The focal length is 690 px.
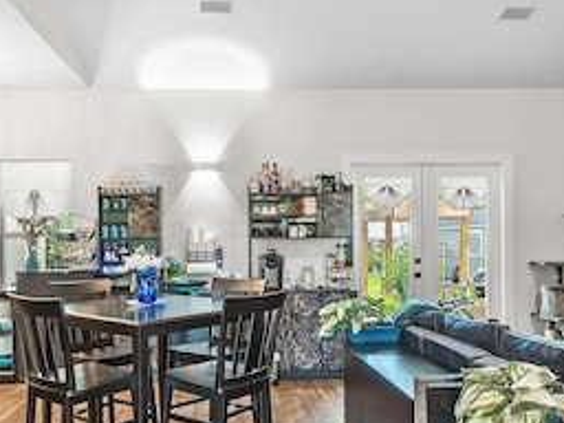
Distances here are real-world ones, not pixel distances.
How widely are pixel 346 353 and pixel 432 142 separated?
10.6 ft

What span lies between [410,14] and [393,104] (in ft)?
4.59

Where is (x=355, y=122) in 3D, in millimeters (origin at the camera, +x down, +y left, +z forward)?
(-882, -706, 6888)

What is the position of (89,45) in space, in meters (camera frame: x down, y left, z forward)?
(-1.40, 1.64, 5.71)

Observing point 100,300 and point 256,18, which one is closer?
point 100,300

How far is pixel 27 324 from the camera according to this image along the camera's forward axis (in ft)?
10.9

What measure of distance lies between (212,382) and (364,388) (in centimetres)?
94

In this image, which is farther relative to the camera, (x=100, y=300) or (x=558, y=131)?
(x=558, y=131)

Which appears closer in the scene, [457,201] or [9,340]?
[9,340]

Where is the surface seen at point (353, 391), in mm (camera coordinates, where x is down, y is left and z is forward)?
(1081, -418, 4246)

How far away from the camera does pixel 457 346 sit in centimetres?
344

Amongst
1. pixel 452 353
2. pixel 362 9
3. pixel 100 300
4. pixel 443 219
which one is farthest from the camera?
pixel 443 219

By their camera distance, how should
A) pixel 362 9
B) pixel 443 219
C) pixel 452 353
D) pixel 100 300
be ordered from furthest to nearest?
pixel 443 219
pixel 362 9
pixel 100 300
pixel 452 353

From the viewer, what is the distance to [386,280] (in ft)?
22.4

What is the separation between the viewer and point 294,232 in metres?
6.54

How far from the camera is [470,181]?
7.05 meters

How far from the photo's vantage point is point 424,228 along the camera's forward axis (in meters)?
6.97

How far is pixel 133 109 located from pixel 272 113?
1.35 metres

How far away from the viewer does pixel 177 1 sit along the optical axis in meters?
5.21

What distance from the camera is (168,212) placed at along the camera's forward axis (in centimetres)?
661

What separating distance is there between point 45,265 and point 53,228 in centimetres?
37

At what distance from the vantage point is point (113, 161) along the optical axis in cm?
658

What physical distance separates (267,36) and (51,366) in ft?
11.6
